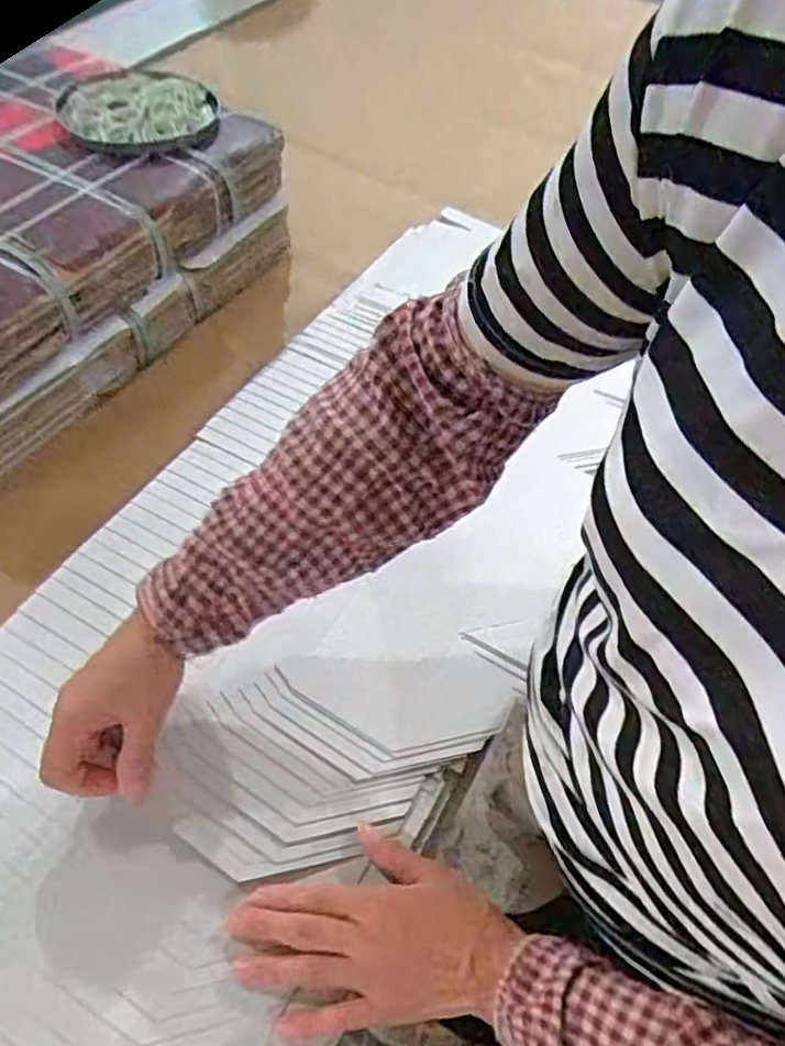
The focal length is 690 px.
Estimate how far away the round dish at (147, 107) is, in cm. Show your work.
Edge pixels: (54, 112), (219, 112)
Actual size ~ 17.9 cm
Size in pixels = 219 - 54 = 165 px
Distance from the camera = focal length * actual size / size in pixels = 690 * 17.9 / 165 = 74.9 cm
